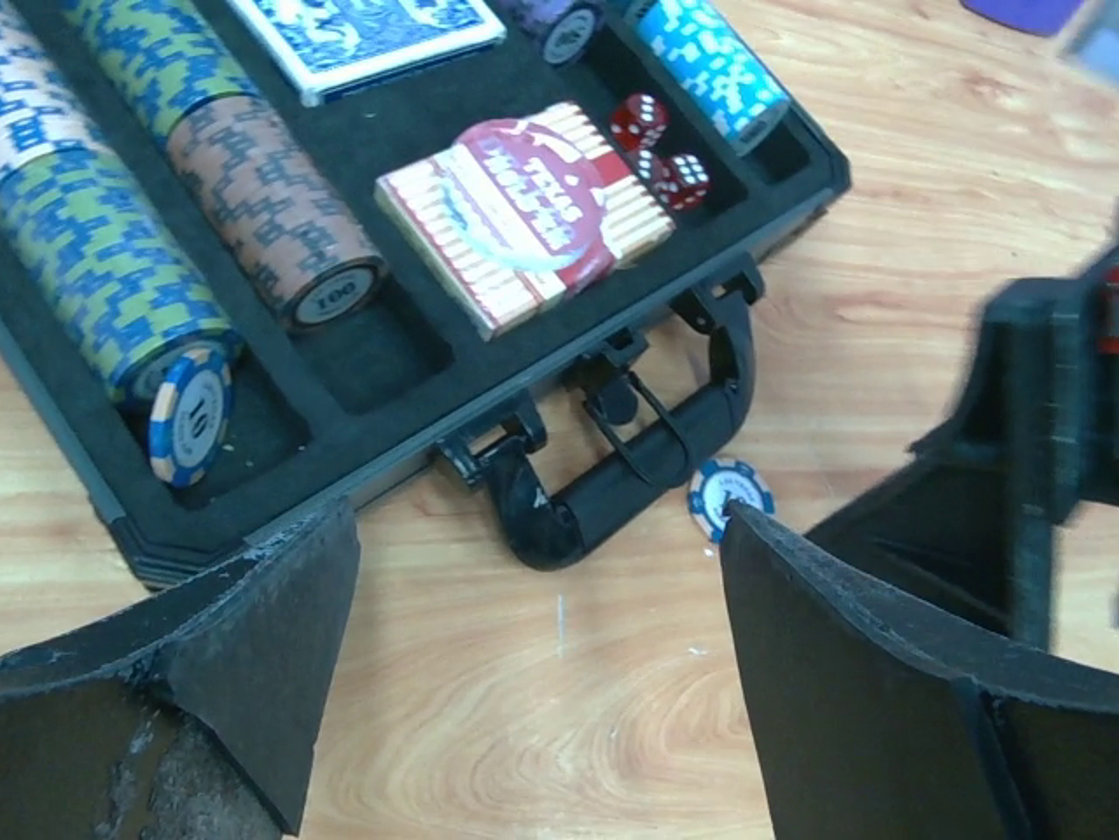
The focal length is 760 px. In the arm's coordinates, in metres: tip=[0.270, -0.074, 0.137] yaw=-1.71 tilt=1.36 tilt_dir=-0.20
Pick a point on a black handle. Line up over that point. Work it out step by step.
Black handle: pixel (560, 525)
Going straight down, the gripper lands at: (434, 635)
Gap right in the image ≈ 0.037 m
Gap up in the image ≈ 0.036 m
Image right, in the arm's axes = (cos(yaw), sin(yaw)) = (cos(-1.71), sin(-1.71)) = (-0.139, -0.990)
Image up, in the arm's axes = (-sin(yaw), cos(yaw)) = (0.990, -0.139)
Move = gap right × image right + gap up × image up = 0.037 × (-0.139, -0.990) + 0.036 × (0.990, -0.139) = (0.030, -0.042) m
New position = tip + move = (0.270, -0.074) + (0.030, -0.042) = (0.300, -0.116) m
Distance to move = √(0.030² + (-0.042)²) = 0.052 m
Already lined up (within 0.02 m)? 0.052 ≥ 0.02, so no
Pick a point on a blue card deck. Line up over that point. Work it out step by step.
Blue card deck: pixel (343, 44)
Going straight down, the gripper lands at: (434, 635)
Gap right in the image ≈ -0.058 m
Gap up in the image ≈ 0.193 m
Image right, in the arm's axes = (cos(yaw), sin(yaw)) = (cos(-1.71), sin(-1.71)) = (-0.139, -0.990)
Image up, in the arm's axes = (-sin(yaw), cos(yaw)) = (0.990, -0.139)
Move = gap right × image right + gap up × image up = -0.058 × (-0.139, -0.990) + 0.193 × (0.990, -0.139) = (0.199, 0.031) m
New position = tip + move = (0.270, -0.074) + (0.199, 0.031) = (0.469, -0.043) m
Distance to move = √(0.199² + 0.031²) = 0.201 m
Already lined up (within 0.02 m)? 0.201 ≥ 0.02, so no
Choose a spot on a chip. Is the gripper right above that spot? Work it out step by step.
Chip: pixel (724, 482)
Going straight down, the gripper lands at: (434, 635)
Gap right in the image ≈ 0.116 m
Gap up in the image ≈ 0.070 m
Image right, in the arm's axes = (cos(yaw), sin(yaw)) = (cos(-1.71), sin(-1.71)) = (-0.139, -0.990)
Image up, in the arm's axes = (-sin(yaw), cos(yaw)) = (0.990, -0.139)
Move = gap right × image right + gap up × image up = 0.116 × (-0.139, -0.990) + 0.070 × (0.990, -0.139) = (0.053, -0.125) m
New position = tip + move = (0.270, -0.074) + (0.053, -0.125) = (0.323, -0.199) m
Distance to move = √(0.053² + (-0.125)²) = 0.136 m
Lined up (within 0.02 m)? 0.136 ≥ 0.02, so no
